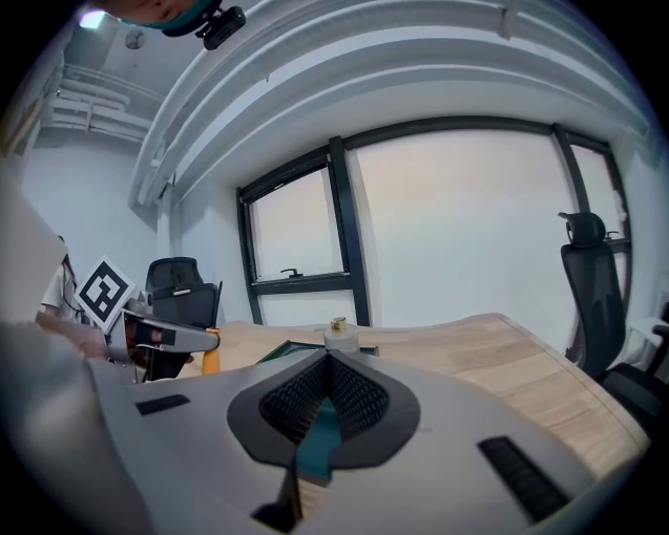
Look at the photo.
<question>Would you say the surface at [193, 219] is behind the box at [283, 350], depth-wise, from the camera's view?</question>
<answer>yes</answer>
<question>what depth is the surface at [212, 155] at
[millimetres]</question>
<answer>roughly 879 mm</answer>
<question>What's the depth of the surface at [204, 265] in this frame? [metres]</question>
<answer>roughly 1.007 m</answer>
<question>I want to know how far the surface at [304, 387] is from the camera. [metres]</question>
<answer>roughly 0.076 m</answer>
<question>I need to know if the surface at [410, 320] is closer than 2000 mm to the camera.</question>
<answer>yes</answer>
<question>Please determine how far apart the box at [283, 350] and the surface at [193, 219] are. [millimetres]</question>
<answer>roughly 1414 mm</answer>
